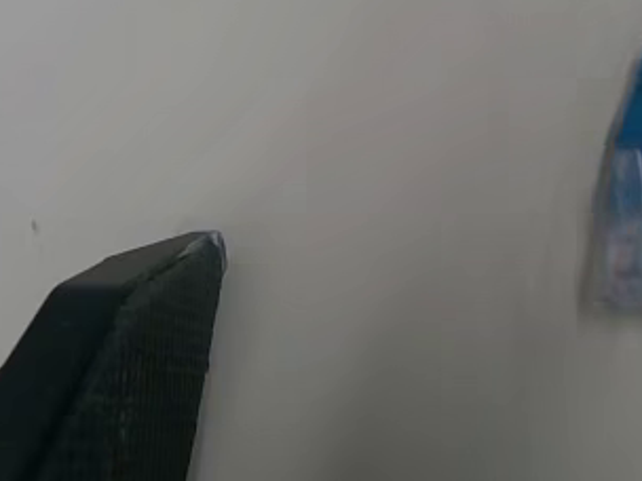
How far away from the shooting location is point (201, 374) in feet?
0.312

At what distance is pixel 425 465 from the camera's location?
94mm

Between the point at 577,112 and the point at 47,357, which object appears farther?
the point at 577,112

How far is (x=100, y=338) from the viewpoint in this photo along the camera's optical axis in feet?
0.240

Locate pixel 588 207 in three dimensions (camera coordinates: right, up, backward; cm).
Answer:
(3.3, 0.4, -10.1)

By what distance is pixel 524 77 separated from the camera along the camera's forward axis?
0.109 m

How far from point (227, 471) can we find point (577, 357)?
4.2 cm

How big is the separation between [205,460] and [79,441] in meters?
0.032

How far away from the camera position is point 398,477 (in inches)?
3.69

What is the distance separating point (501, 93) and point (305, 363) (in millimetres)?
44

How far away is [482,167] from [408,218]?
12 mm

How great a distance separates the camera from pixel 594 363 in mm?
94

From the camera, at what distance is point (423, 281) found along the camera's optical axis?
0.102 meters

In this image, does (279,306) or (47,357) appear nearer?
(47,357)

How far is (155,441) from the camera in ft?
0.268

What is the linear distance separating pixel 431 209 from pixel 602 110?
2.6cm

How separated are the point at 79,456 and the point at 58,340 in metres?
0.011

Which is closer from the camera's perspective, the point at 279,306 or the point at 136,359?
the point at 136,359

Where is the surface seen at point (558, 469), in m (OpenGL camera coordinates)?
(0.026, -0.025, -0.091)

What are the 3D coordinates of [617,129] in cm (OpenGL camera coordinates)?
(3.8, 1.4, -10.4)

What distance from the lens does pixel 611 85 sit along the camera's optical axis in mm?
106
